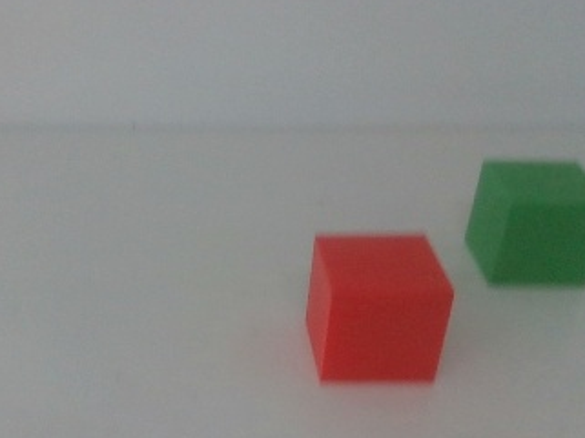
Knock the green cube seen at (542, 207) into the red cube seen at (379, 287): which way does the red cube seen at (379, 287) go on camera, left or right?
left
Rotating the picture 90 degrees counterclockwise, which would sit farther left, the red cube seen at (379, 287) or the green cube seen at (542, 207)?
the green cube
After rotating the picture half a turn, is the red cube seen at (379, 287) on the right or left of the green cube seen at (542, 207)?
right
